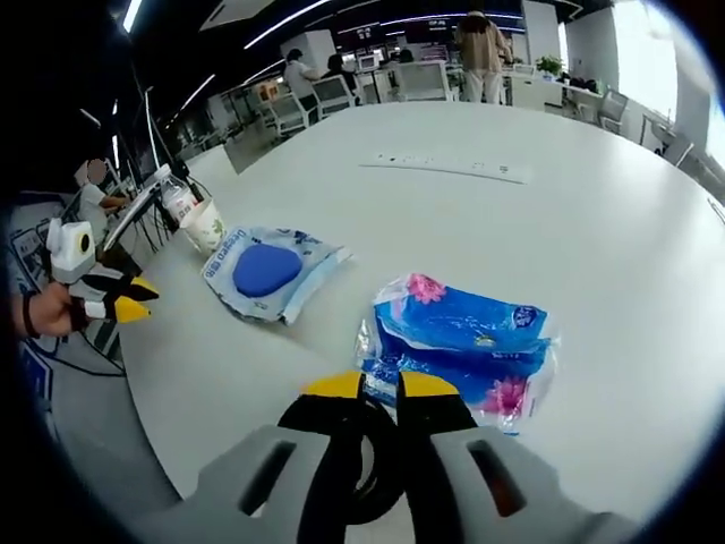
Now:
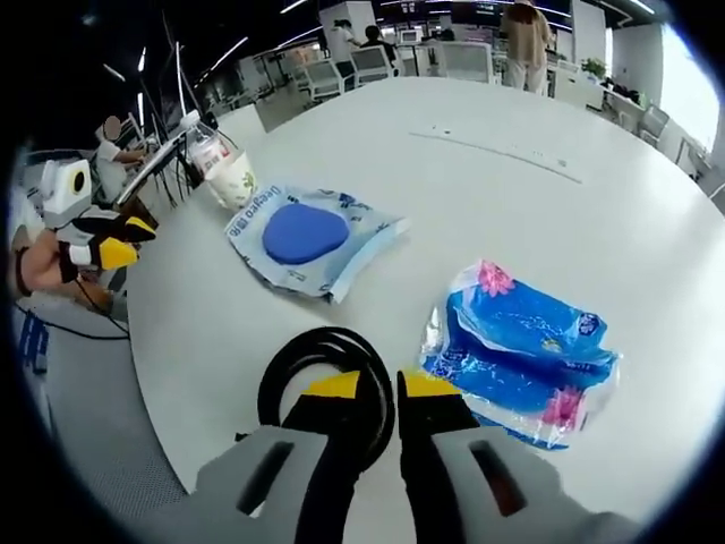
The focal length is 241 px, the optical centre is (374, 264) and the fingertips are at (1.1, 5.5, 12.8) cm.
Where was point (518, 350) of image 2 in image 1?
[443, 348]
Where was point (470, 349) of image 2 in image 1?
[404, 351]
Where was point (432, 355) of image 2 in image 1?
[368, 358]
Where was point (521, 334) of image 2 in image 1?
[449, 333]
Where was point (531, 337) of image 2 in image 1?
[459, 334]
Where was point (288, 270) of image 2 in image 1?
[254, 302]
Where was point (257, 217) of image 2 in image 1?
[228, 258]
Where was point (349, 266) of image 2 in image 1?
[297, 293]
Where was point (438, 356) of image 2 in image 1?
[376, 359]
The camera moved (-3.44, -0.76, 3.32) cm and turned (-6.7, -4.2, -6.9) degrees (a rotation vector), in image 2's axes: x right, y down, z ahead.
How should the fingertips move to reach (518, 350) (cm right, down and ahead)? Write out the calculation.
Match in image 1: (443, 348)
Lens distortion: too large to triangulate
Estimated depth ~ 11.7 cm
Right of the camera ~ 8.5 cm
Down from the camera ~ 5.1 cm
From the fingertips = (right, down, depth) - fingertips = (8.5, 5.1, 11.7) - (1.1, 5.5, 12.8) = (7.4, -0.4, -1.1) cm
Between the fingers? no
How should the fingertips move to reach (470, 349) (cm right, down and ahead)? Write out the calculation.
Match in image 1: (404, 351)
Lens distortion: too large to triangulate
Estimated depth ~ 13.7 cm
Right of the camera ~ 6.1 cm
Down from the camera ~ 5.4 cm
From the fingertips = (right, down, depth) - fingertips = (6.1, 5.4, 13.7) - (1.1, 5.5, 12.8) = (5.0, -0.1, 0.9) cm
Between the fingers? maybe
